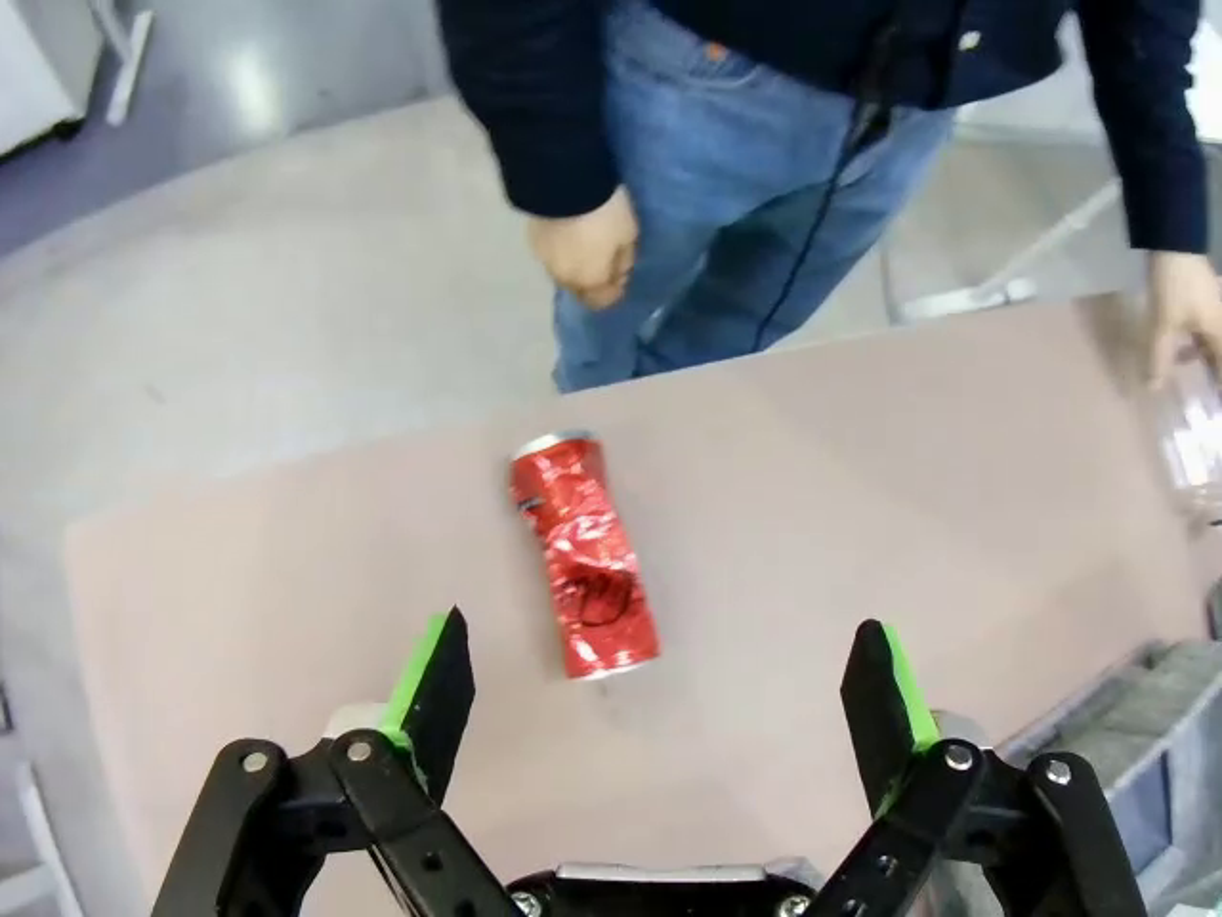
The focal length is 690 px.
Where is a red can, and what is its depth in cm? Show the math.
Pixel: (558, 472)
Opposite edges: (546, 435), (619, 671)
Size in the image = √((619 − 546)² + (671 − 435)²) = 247 px
Actual size ≈ 12.7 cm
Depth = focal length × actual size / size in the image = 690 × 12.7 / 247 = 35.5 cm
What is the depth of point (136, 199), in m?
1.428
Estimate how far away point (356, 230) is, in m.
1.470
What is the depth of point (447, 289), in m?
1.454
